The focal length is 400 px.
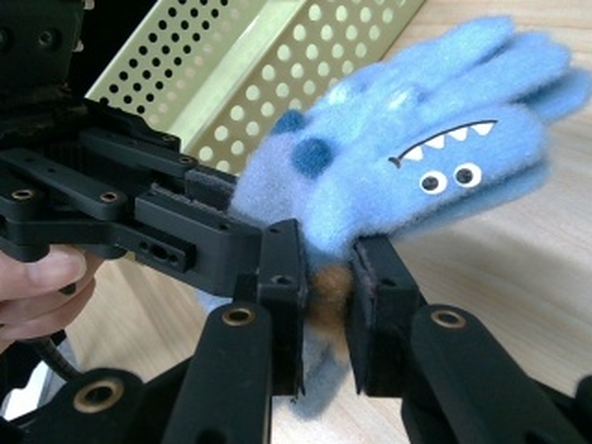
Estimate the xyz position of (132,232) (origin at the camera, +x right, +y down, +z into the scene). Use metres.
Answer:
(-0.049, 0.003, 0.118)

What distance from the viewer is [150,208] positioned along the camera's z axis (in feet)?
0.386

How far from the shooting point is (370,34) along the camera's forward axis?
0.896 ft

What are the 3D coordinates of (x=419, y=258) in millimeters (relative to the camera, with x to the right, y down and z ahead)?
(63, 18, 209)

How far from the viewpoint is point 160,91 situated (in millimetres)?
396

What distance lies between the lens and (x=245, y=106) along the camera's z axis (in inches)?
9.29

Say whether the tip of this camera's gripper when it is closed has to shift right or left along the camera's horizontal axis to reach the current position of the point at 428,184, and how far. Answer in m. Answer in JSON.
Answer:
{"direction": "right", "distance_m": 0.025}

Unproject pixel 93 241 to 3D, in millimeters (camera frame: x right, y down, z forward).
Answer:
(-61, 6, 119)

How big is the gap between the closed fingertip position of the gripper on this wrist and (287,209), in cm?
1.2

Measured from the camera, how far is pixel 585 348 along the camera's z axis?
0.516 ft

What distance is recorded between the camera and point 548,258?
177 millimetres

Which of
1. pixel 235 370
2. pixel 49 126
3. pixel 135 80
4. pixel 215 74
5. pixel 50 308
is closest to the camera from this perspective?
pixel 235 370

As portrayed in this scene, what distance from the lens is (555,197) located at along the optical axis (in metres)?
0.186

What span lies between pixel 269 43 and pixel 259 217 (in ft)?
0.487

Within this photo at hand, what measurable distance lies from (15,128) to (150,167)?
0.047 meters

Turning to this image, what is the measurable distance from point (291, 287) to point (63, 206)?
0.281 ft

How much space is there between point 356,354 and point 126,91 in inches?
14.75

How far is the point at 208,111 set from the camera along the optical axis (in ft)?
1.294

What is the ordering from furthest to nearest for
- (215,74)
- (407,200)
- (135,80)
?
(215,74) → (135,80) → (407,200)

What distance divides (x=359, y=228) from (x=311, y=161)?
0.026 metres

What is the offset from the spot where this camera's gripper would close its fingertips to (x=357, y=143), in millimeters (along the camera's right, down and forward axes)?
(12, -26, -10)

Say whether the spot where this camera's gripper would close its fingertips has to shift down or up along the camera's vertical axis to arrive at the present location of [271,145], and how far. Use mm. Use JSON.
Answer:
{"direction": "up", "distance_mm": 30}

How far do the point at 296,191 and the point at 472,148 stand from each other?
0.044 metres

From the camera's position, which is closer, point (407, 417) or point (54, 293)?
point (407, 417)

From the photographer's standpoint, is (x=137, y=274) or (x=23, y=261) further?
(x=137, y=274)

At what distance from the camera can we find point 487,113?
87mm

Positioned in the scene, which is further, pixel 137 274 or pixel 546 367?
pixel 137 274
